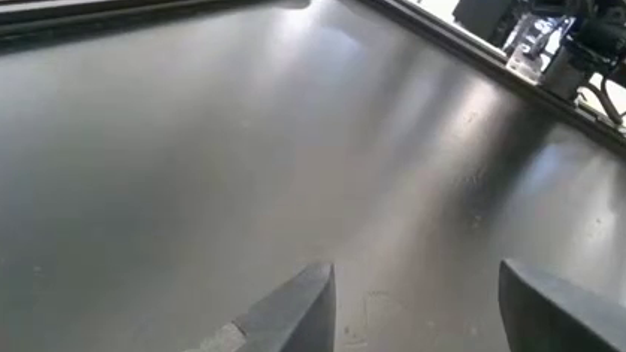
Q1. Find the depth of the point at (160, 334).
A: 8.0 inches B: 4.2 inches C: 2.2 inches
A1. A: 8.0 inches

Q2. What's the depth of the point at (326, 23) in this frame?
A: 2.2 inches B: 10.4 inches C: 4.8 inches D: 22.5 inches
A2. D: 22.5 inches

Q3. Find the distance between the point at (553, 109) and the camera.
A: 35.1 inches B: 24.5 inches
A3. B: 24.5 inches

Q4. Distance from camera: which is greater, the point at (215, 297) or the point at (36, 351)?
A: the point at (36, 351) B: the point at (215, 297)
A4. B: the point at (215, 297)

